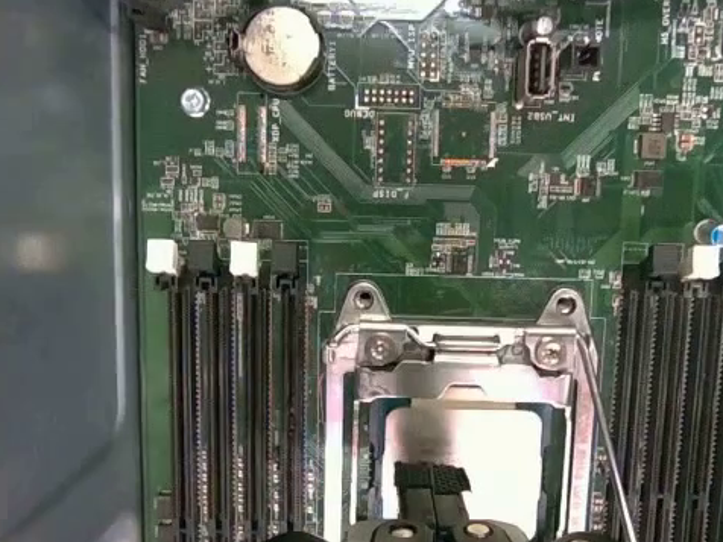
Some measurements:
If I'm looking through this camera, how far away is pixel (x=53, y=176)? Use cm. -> ~13.3 cm
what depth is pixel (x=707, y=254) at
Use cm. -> ~14.5 cm
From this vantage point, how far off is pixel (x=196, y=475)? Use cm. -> ~17.7 cm
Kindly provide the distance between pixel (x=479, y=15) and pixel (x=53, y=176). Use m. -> ~0.112 m
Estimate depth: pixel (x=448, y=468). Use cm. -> ~15.0 cm
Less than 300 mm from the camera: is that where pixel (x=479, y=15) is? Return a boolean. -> true
